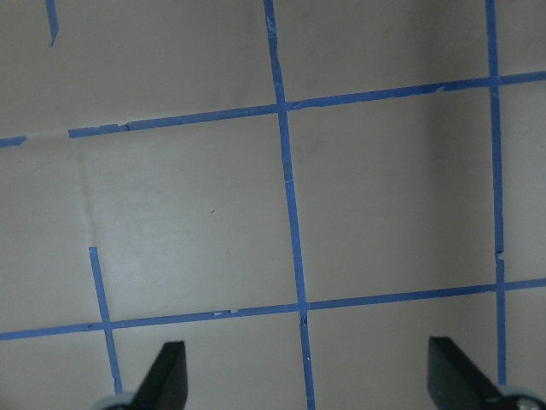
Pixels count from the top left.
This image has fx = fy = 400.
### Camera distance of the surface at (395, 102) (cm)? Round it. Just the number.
45

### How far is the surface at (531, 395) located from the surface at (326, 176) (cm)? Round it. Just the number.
38

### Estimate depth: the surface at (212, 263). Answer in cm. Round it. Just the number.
48

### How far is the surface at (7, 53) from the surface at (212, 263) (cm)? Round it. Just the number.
34

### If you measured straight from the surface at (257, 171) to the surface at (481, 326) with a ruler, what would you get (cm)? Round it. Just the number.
33

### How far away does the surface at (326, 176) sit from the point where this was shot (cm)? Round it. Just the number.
46

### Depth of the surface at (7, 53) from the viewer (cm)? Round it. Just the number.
45

